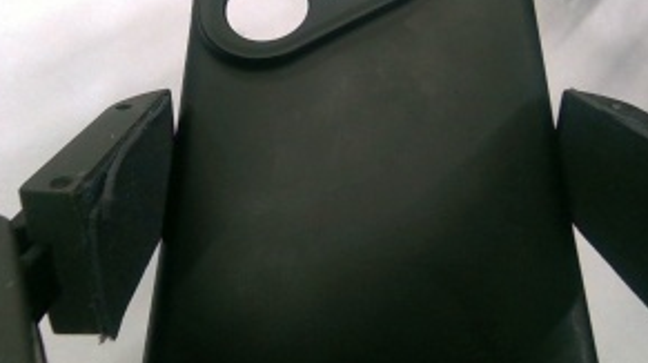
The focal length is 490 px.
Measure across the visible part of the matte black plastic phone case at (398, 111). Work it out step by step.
True size ≈ 6.9 cm
Opposite edges: (180, 110), (548, 112)
Apparent size = √((548 - 180)² + (112 - 110)²) = 368 px
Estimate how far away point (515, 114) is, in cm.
8.9
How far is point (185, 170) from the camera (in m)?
0.086
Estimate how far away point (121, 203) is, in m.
0.069
